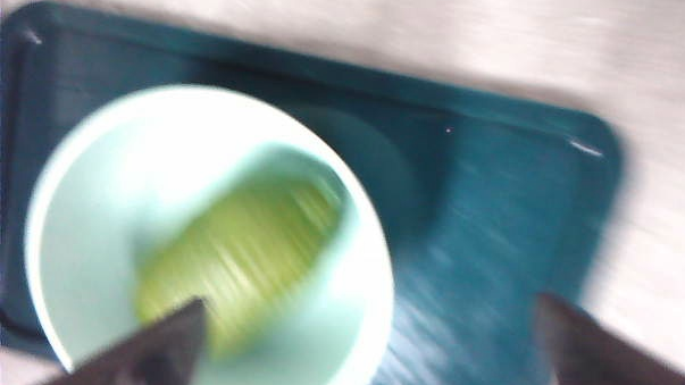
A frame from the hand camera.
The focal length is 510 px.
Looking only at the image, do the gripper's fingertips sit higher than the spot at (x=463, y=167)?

No.

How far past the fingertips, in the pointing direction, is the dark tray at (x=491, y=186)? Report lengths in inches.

3.2 inches from the fingertips.

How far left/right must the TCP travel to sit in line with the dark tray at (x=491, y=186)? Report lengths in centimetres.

Approximately 4.5 centimetres to the right.

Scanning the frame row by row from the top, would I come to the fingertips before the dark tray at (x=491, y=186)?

No.

